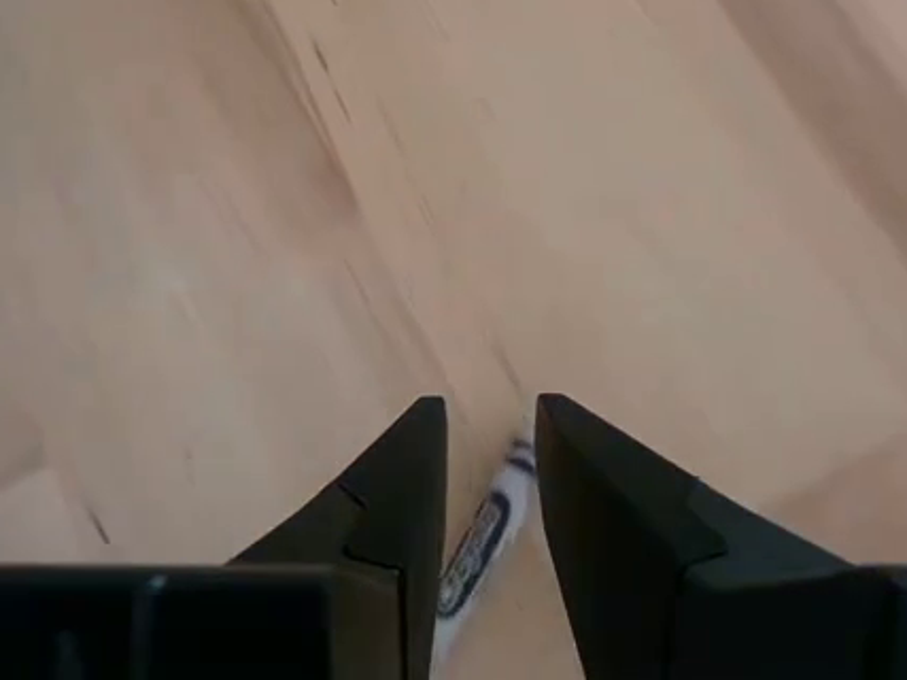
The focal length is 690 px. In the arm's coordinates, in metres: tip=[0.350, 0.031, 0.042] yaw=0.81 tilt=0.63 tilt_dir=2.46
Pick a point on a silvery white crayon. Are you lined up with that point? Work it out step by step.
Silvery white crayon: pixel (502, 513)
Spot straight below the gripper: (494, 441)
Error right in the image ≈ 0.001 m
Error up in the image ≈ -0.016 m
Image right, in the arm's axes = (cos(yaw), sin(yaw)) = (cos(0.81), sin(0.81)) = (0.689, 0.724)
Image up, in the arm's axes = (-sin(yaw), cos(yaw)) = (-0.724, 0.689)
Move = error right × image right + error up × image up = 0.001 × (0.689, 0.724) + (-0.016) × (-0.724, 0.689) = (0.012, -0.010) m
Goal = tip + move = (0.350, 0.031) + (0.012, -0.010) = (0.362, 0.021) m
Length of the move = √(0.012² + (-0.010)²) = 0.016 m
Lined up (within 0.02 m)? 0.016 < 0.02, so yes
